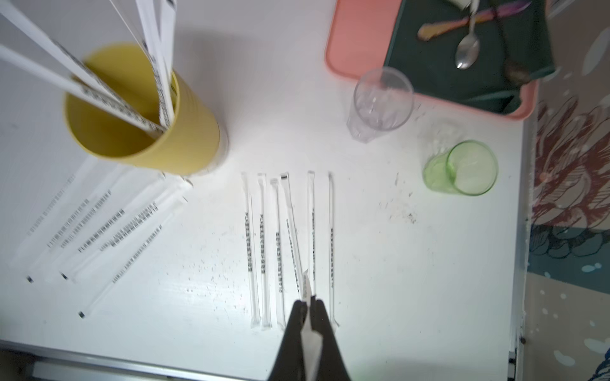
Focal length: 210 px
What distance is the pink tray near (357, 40) from the camera at? -> 39.2 cm.
What's the depth of the spot at (89, 330) in this frame? -> 34.1 cm.
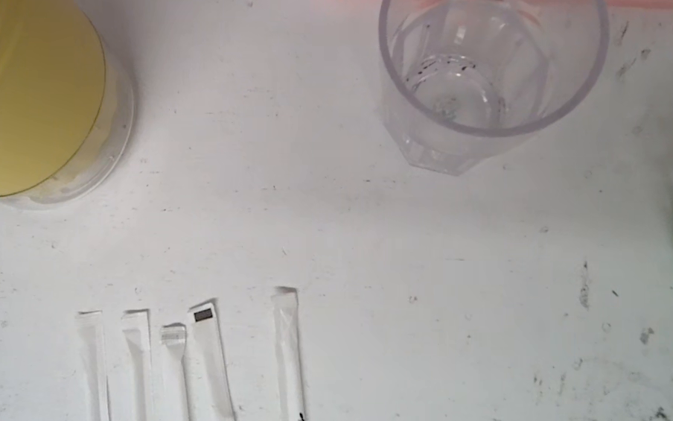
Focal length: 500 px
What distance is the spot at (324, 414) from the camera at? -> 26.0 cm.
What's the depth of the spot at (406, 417) in this frame? -> 26.1 cm.
